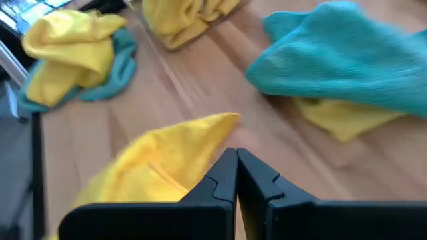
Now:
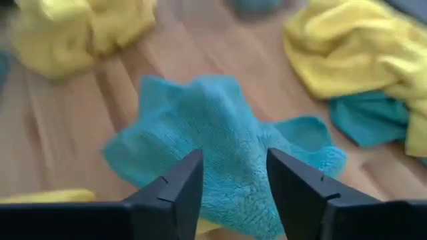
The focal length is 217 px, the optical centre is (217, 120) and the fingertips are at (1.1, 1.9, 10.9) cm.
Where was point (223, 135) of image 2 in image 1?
[367, 33]
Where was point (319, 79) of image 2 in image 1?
out of view
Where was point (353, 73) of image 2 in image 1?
out of view
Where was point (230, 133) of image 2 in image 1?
[374, 31]
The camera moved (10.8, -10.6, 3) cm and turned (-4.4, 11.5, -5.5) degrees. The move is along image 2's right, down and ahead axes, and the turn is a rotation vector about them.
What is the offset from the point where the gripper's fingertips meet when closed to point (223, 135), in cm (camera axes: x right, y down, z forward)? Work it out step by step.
In image 1: (367, 33)
Lens distortion: small
Corrected for the turn = (367, 33) rotated by (4.4, -11.5, 5.5) degrees = (321, 36)
Shift in y = 36 - 135 = -99 px
Pixels from centre = 36 - 120 = -84 px
Depth = (focal length * move down - pixels from centre * move ahead) / shift = (217 * (-10.6) - (-84) * 3) / (-99) = (-2300.2 - (-252)) / (-99) = -2048.2 / (-99) = 20.7 cm
Right of the camera = (x - centre x) * depth / focal length = (223 - 217) * 20.7 / 217 = 0.6 cm
Down from the camera = (y - centre y) * depth / focal length = (135 - 120) * 20.7 / 217 = 1.4 cm
From the fingertips = (right, down, depth) - fingertips = (0.6, 1.4, 20.7) - (1.1, 1.9, 10.9) = (-0.5, -0.5, 9.8) cm
Would the fingertips close on that exact spot? no
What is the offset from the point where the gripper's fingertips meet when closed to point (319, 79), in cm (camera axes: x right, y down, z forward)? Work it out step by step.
In image 1: out of view, so can't triangulate
Depth by eye ≈ 26.4 cm
Right of the camera = (x - centre x) * depth / focal length = (319 - 217) * 26.4 / 217 = 12.4 cm
Down from the camera = (y - centre y) * depth / focal length = (79 - 120) * 26.4 / 217 = -5.0 cm
From the fingertips = (right, down, depth) - fingertips = (12.4, -5.0, 26.4) - (1.1, 1.9, 10.9) = (11.3, -6.9, 15.5) cm
Would the fingertips close on that exact spot? no
